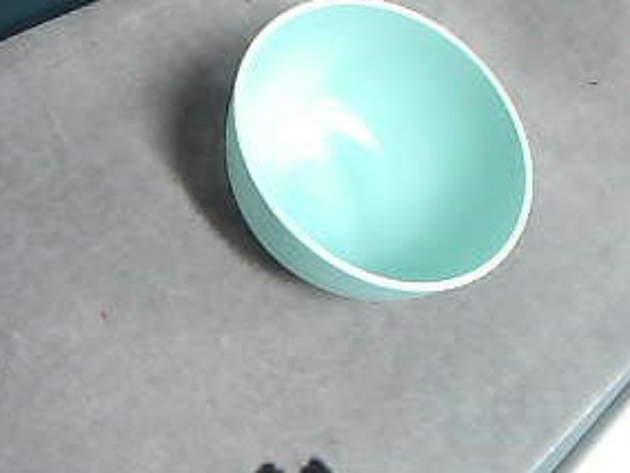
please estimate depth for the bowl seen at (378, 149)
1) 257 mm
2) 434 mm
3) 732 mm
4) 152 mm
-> 2
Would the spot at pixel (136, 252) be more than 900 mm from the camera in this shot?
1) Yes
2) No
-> 2
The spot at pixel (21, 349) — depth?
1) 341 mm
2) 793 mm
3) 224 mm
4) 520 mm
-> 1
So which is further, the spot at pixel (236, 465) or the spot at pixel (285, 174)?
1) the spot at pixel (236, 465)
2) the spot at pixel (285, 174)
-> 2
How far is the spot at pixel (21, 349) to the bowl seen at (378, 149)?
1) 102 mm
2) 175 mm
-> 2
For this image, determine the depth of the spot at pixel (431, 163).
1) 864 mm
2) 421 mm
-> 2
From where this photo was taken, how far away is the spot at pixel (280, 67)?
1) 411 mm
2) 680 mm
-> 1
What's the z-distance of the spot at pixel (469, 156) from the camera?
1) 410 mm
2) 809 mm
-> 1
